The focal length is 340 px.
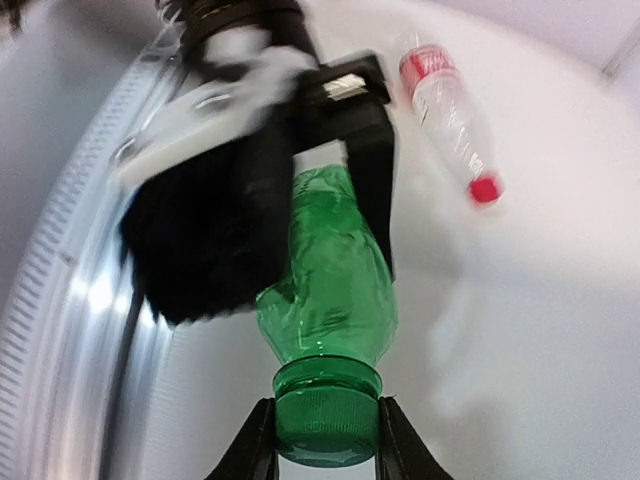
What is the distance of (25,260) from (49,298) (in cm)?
5.1

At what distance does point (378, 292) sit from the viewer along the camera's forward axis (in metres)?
0.107

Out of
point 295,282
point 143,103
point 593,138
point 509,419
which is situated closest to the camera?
point 295,282

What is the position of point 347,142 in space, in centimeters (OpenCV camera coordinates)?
(0.9, -3.4, 11.6)

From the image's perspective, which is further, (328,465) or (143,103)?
(143,103)

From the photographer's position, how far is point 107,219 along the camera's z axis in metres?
0.264

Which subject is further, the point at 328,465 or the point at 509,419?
the point at 509,419

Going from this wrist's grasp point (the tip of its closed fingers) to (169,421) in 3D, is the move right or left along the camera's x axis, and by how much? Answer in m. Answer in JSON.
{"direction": "left", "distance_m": 0.115}

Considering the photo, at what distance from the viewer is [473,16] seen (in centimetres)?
53.0

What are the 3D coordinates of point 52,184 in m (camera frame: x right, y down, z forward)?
(-0.272, -0.055, 0.268)

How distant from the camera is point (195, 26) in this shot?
11.6 cm

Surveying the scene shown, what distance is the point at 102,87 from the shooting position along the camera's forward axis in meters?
0.323

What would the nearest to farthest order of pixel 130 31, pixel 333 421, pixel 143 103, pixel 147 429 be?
pixel 333 421, pixel 147 429, pixel 143 103, pixel 130 31

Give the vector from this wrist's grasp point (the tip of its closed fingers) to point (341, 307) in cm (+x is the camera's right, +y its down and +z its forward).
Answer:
(0.5, -3.2, 0.6)

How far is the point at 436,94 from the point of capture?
1.045 ft

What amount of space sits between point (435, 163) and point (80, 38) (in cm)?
52.6

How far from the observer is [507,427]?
9.62 inches

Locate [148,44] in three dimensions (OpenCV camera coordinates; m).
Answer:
(-0.228, -0.255, 0.360)

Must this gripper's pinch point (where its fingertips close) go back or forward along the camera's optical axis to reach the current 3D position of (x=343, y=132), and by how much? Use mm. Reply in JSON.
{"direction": "forward", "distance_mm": 22}

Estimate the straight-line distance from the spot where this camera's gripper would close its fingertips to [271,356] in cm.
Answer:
16.2

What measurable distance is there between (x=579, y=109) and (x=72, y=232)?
75.7 cm

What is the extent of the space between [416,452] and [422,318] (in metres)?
0.223

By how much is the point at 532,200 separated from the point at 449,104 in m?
0.151

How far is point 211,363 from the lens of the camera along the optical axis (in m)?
0.236

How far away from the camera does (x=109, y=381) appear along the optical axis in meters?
0.217

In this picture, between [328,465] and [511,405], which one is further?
[511,405]

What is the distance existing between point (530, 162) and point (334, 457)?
16.84 inches
